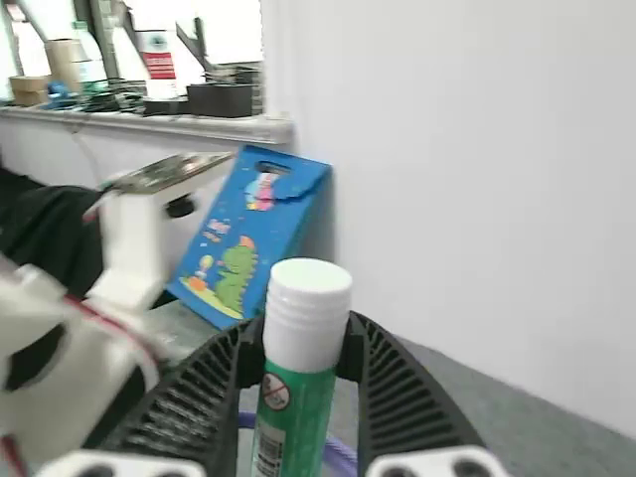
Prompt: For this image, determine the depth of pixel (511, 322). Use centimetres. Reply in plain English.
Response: The scene depth at pixel (511, 322) is 50.8 cm.

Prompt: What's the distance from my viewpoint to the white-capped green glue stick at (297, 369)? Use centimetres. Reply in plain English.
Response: From where the picture was taken, the white-capped green glue stick at (297, 369) is about 11.5 cm away.

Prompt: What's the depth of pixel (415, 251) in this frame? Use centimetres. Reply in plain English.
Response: As far as I can tell, pixel (415, 251) is 57.1 cm from the camera.

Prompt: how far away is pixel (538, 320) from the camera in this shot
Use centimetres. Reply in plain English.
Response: The camera sees pixel (538, 320) at a depth of 48.6 cm.

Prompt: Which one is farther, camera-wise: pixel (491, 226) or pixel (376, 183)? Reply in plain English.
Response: From the camera's viewpoint, the farther of pixel (491, 226) and pixel (376, 183) is pixel (376, 183).

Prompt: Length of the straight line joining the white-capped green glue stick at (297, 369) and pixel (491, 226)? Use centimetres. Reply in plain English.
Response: Straight-line distance, the white-capped green glue stick at (297, 369) to pixel (491, 226): 42.4 cm.

